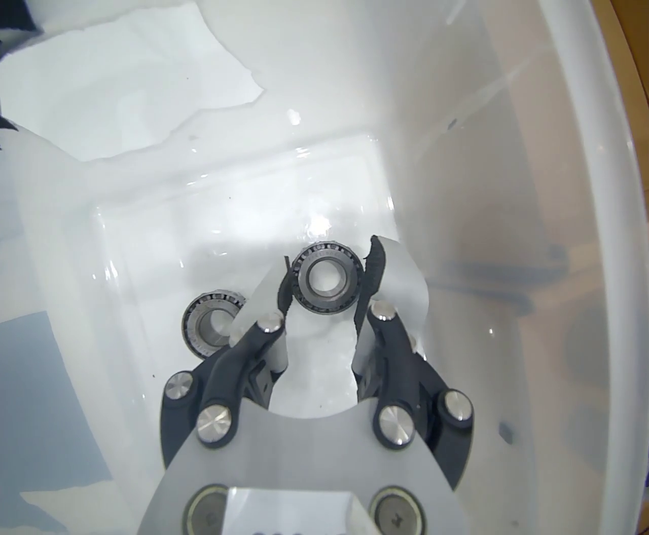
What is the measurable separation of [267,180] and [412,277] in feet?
0.30

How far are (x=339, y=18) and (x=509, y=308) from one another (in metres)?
0.17

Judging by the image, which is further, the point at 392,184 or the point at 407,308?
the point at 392,184

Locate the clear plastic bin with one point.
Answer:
[513,167]

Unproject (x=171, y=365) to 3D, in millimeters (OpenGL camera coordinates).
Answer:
(-85, -63, -139)

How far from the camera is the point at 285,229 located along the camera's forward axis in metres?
0.14

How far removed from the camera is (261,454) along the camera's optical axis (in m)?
0.05

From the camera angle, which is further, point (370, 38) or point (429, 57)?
point (370, 38)

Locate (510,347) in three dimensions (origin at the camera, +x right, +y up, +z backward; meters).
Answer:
(0.070, -0.033, -0.083)

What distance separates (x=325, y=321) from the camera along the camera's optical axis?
140mm

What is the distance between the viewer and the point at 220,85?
5.23 inches

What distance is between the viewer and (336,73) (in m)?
0.13

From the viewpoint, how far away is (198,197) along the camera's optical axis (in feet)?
0.44

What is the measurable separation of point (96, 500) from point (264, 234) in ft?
0.71

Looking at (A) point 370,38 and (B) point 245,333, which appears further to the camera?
(A) point 370,38

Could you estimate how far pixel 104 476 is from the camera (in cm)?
14.1

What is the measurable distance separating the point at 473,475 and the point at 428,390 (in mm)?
114

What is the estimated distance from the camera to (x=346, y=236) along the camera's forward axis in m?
0.14
